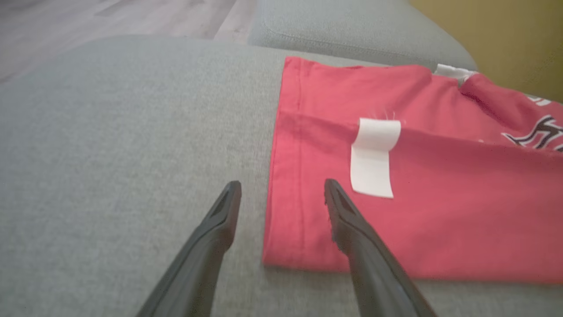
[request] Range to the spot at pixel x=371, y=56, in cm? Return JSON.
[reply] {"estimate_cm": 44.2}
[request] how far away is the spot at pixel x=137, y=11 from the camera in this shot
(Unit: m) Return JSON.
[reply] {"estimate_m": 1.262}
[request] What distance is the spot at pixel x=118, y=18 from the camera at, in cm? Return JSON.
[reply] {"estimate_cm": 116.4}
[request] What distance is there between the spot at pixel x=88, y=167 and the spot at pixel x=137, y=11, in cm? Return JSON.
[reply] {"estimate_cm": 166.9}
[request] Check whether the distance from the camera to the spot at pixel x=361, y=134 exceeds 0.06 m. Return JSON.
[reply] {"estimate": true}
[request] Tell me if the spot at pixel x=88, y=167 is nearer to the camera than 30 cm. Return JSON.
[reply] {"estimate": true}
